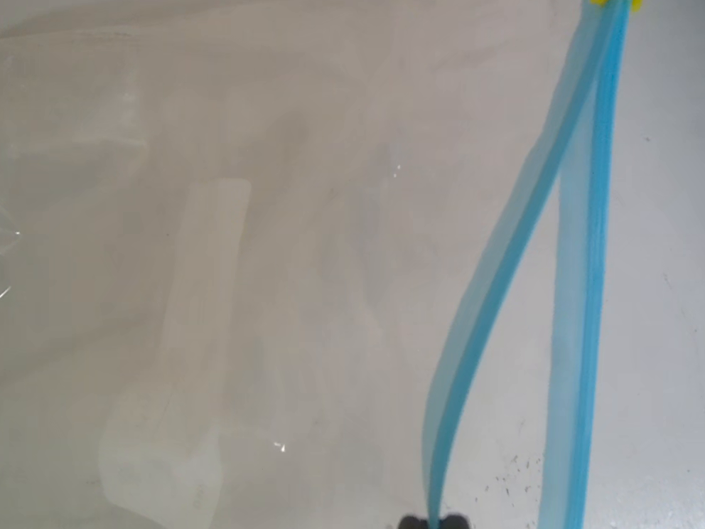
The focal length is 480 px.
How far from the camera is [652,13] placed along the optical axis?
0.220m

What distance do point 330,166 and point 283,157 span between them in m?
0.025

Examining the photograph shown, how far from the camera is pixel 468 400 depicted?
0.728 feet

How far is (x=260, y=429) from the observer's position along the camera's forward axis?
0.245 metres

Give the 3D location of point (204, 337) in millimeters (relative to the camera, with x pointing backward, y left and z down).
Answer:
(-257, 72, 35)

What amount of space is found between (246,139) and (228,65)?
1.59 inches

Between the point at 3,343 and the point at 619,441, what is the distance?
316 mm

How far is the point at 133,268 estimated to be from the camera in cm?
27.1

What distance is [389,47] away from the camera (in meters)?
0.251

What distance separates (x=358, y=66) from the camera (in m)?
0.254

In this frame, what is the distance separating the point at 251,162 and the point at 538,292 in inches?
6.30

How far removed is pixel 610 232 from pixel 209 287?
203 millimetres

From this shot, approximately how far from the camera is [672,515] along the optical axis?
194mm

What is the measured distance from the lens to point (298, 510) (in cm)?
23.6

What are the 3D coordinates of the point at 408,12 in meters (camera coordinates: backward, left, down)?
(-0.251, -0.031, -0.124)

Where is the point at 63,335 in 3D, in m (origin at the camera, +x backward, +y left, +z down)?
(-0.276, 0.146, 0.035)

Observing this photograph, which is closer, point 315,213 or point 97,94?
point 315,213

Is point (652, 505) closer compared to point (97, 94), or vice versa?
point (652, 505)

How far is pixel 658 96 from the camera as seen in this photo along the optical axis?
0.704 ft

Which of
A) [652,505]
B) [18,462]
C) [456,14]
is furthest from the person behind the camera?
[18,462]

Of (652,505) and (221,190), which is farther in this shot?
(221,190)

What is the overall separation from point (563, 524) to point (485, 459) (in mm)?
45

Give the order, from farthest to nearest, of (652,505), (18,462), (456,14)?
(18,462)
(456,14)
(652,505)
